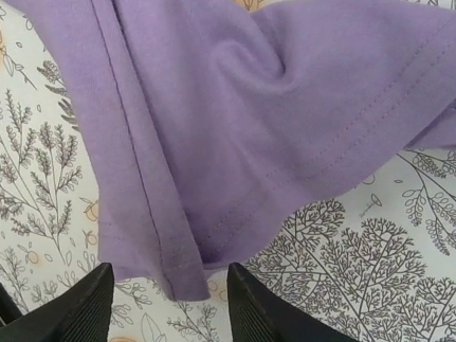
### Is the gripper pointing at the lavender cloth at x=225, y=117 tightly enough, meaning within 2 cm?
no

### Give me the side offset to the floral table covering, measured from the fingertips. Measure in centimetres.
right by 10.5 cm

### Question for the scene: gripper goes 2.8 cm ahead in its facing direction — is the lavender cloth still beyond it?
yes

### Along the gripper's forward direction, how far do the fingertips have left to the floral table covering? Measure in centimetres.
2.6 cm

